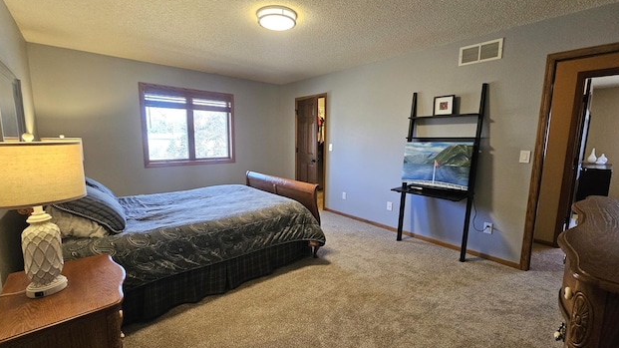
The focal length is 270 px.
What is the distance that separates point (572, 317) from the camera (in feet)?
2.57

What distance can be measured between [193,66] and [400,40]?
3.02 metres

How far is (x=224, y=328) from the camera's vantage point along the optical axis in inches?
72.0

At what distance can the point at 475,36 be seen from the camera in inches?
111

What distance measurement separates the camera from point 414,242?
3351 millimetres

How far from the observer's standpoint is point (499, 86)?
2719 millimetres

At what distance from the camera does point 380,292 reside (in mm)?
2258

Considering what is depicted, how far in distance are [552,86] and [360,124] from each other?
7.14 feet

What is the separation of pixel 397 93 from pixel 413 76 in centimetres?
28

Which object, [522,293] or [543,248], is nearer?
[522,293]

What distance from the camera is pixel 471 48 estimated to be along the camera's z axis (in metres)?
2.87

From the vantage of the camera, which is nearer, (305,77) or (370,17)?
(370,17)

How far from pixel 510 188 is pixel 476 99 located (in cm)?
101

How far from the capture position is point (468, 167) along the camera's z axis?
9.13ft

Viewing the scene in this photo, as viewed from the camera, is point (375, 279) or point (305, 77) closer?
point (375, 279)

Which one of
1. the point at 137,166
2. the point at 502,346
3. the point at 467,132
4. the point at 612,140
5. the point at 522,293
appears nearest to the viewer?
the point at 502,346

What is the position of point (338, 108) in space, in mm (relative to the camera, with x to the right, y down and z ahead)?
(475, -1074, 4335)

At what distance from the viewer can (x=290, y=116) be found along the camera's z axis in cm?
531

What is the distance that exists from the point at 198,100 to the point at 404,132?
10.9 ft

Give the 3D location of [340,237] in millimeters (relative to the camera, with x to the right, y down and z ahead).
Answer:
(410, 843, 3511)

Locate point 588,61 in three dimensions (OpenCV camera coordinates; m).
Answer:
(2.51, -1.01, 2.37)

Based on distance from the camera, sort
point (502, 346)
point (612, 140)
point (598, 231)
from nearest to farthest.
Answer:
point (598, 231), point (502, 346), point (612, 140)

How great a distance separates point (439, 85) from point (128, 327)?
12.3ft
